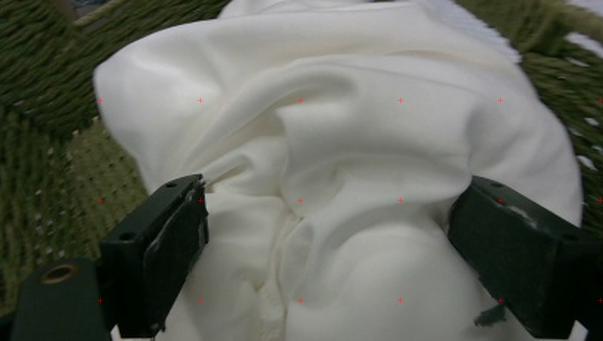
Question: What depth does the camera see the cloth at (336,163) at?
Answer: about 0.087 meters

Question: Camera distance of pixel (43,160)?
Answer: about 0.240 meters

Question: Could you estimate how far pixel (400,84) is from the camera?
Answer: about 0.082 meters

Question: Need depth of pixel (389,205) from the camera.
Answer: about 0.082 meters

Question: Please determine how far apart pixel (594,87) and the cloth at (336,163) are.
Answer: about 0.087 meters

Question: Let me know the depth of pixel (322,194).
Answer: about 0.090 meters

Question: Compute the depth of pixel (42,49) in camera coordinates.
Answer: about 0.227 meters

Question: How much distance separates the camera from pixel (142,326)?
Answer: about 0.069 meters

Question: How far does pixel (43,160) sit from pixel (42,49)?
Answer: about 0.080 meters

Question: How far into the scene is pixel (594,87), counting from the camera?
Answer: about 0.100 meters

